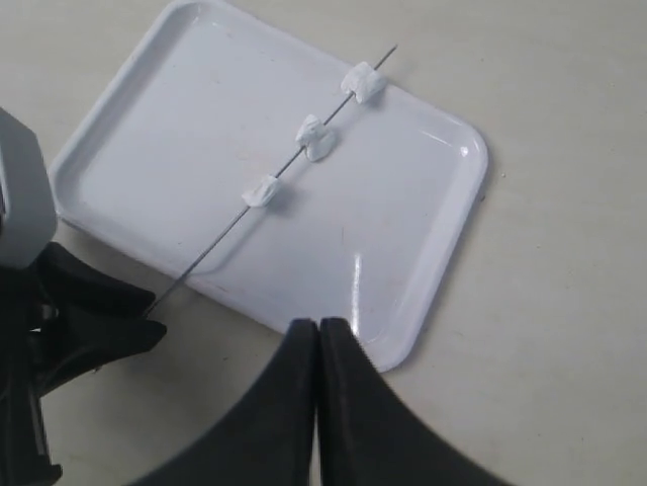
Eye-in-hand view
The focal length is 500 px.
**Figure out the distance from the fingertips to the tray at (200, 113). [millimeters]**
The gap is 279 mm.

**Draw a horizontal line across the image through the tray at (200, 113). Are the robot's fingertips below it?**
Yes.

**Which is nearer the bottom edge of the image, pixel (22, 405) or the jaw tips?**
Pixel (22, 405) is closer to the bottom edge than the jaw tips.

